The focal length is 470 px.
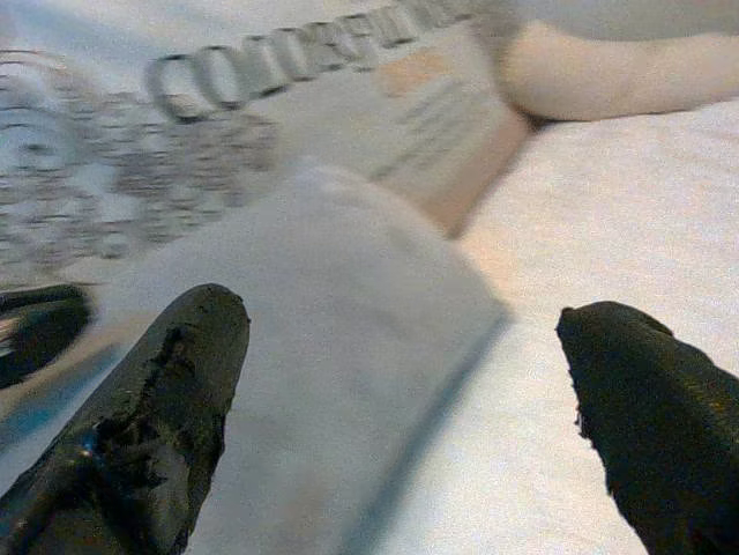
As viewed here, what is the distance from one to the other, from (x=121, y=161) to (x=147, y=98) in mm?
64

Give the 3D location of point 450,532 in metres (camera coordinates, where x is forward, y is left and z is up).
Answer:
(0.287, -0.052, -0.159)

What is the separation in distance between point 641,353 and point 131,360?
8.3cm

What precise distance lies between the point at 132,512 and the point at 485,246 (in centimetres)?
57.9

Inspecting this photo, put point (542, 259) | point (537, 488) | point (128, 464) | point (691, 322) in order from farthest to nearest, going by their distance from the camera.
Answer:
point (542, 259), point (691, 322), point (537, 488), point (128, 464)

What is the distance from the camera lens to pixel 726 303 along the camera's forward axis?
40.5 cm

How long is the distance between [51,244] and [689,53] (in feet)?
3.51

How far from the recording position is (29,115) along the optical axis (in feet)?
1.05

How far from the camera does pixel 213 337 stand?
0.278 ft

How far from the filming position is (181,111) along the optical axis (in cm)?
39.6

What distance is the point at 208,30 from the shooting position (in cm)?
43.8

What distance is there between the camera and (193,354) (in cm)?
7.7

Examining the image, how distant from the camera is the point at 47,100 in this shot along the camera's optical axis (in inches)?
13.02

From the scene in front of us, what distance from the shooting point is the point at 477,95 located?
0.85 meters

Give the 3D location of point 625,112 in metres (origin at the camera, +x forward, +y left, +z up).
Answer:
(0.885, -0.495, 0.309)

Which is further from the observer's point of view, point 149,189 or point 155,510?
point 149,189

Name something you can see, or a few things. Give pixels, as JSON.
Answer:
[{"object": "pillow", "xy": [312, 348]}]

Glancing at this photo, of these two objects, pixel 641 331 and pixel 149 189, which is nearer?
pixel 641 331
